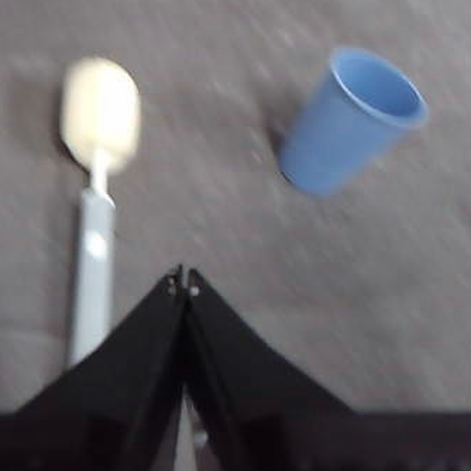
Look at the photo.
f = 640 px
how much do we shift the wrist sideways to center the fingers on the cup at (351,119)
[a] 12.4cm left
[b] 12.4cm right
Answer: b
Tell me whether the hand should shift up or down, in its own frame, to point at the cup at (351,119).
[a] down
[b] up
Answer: a
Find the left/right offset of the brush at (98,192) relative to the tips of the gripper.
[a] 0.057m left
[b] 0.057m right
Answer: a
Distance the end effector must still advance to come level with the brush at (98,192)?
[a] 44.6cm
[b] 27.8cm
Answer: b
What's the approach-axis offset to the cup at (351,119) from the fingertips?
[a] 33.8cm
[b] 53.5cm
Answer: a
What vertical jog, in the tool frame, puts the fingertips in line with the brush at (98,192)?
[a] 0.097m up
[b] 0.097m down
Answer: b
